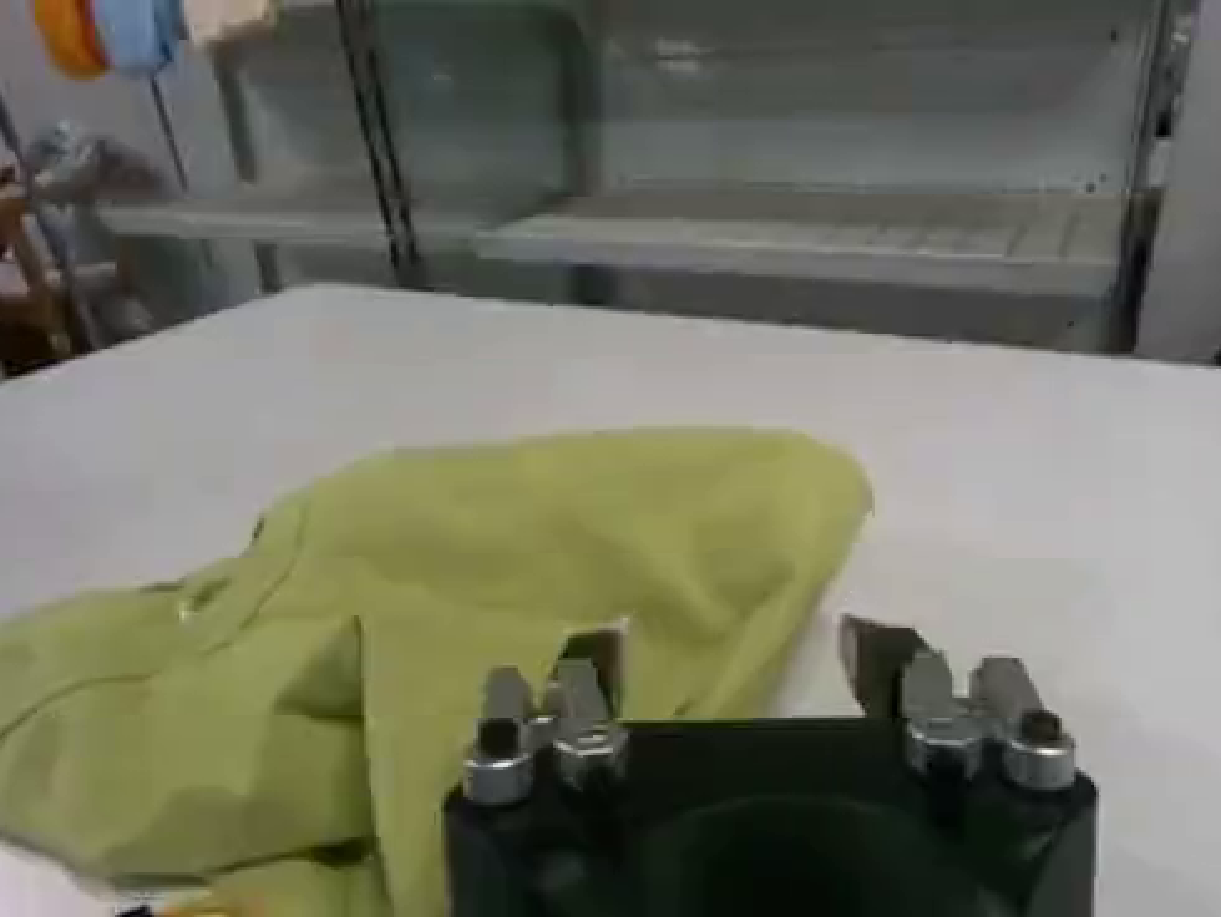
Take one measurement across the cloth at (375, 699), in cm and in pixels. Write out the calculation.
Physical span ≈ 25.5 cm
Edges: (47, 849), (863, 478)
Apparent span = sqrt((863 - 47)^2 + (849 - 478)^2) = 896 px
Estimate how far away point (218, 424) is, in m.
0.500
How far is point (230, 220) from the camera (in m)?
1.430
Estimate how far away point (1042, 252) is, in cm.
95.0
